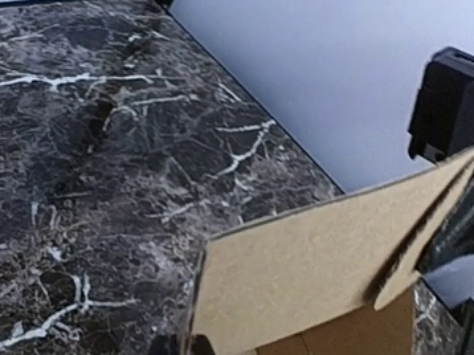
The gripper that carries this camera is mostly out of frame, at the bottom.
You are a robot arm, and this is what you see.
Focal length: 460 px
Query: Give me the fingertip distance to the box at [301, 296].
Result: 0.035 m.
